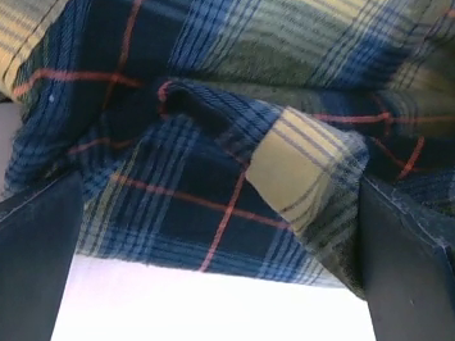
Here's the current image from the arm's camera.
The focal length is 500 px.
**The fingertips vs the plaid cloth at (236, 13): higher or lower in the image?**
lower

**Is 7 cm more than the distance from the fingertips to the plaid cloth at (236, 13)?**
yes

